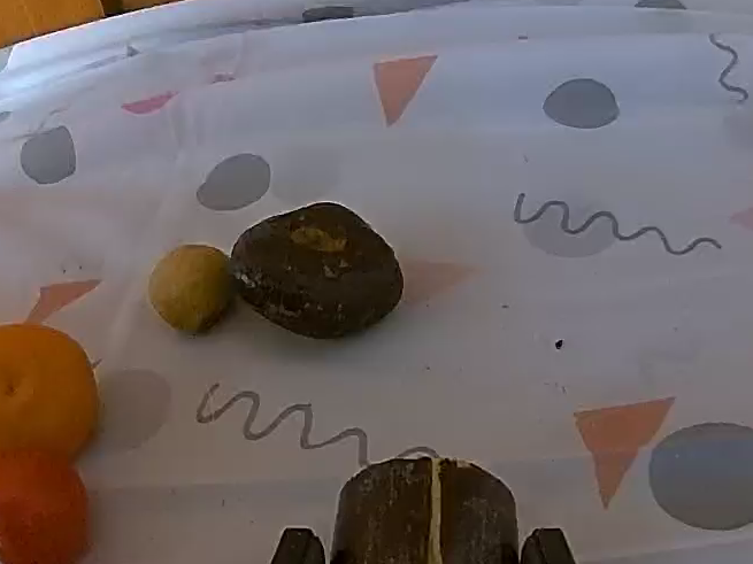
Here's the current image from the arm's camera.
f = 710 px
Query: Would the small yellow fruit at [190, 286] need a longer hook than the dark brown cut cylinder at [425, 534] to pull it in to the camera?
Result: yes
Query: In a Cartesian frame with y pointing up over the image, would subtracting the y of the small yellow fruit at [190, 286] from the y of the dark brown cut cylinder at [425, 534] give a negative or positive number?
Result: negative
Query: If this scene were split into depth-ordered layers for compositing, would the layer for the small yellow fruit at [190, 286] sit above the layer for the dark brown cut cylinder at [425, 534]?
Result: no
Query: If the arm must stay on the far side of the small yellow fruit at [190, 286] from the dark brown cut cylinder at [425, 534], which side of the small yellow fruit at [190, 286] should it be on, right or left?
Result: left
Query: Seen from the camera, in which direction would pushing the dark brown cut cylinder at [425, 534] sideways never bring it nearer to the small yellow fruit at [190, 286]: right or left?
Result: right
